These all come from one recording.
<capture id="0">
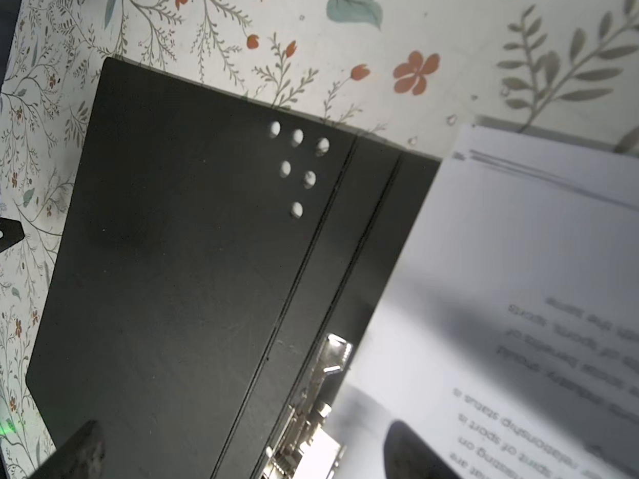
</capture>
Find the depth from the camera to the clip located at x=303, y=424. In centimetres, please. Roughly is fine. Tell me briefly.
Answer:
The camera is 16 centimetres from the clip located at x=303, y=424.
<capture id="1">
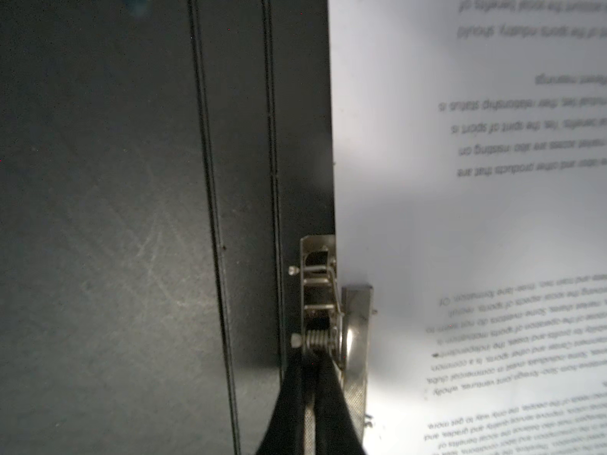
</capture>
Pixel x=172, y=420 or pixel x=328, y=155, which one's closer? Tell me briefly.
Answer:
I'd say pixel x=328, y=155.
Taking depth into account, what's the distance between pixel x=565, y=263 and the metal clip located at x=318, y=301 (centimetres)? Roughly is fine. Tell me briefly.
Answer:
Close to 9 centimetres.
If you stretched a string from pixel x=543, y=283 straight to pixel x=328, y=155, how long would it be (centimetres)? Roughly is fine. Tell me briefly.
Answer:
Looks like 9 centimetres.
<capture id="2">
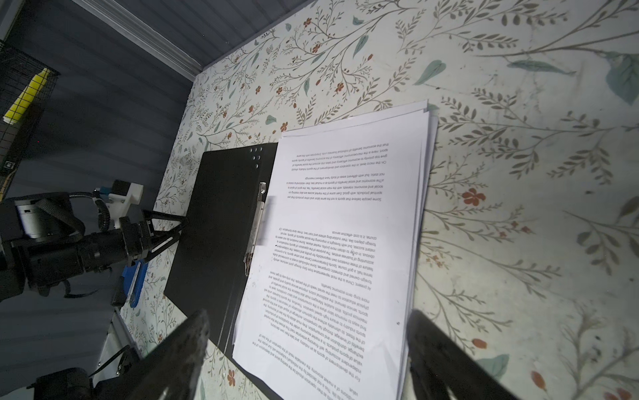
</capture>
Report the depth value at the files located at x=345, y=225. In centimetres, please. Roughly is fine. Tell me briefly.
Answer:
About 25 centimetres from the camera.
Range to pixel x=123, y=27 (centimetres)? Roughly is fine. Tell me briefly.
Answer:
I'd estimate 62 centimetres.
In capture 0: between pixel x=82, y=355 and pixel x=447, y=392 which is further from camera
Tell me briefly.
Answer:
The more distant is pixel x=82, y=355.
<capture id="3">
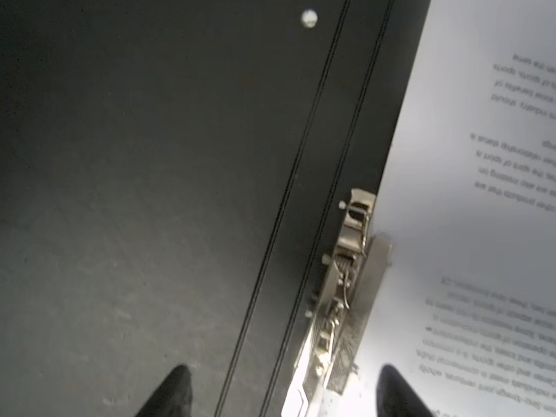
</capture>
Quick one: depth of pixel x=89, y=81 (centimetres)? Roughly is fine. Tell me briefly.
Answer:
Close to 16 centimetres.
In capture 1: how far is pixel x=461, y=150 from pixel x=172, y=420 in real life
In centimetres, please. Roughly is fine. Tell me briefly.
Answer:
Around 14 centimetres, point to point.
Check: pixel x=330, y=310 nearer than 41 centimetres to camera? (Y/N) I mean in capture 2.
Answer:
Y.
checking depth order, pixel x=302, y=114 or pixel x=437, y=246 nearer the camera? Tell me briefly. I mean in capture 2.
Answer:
Pixel x=437, y=246 is closest.
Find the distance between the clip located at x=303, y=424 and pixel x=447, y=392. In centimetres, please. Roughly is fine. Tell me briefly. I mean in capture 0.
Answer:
I get 6 centimetres.
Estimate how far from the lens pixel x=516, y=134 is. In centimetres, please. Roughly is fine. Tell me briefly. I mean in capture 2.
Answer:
Close to 18 centimetres.
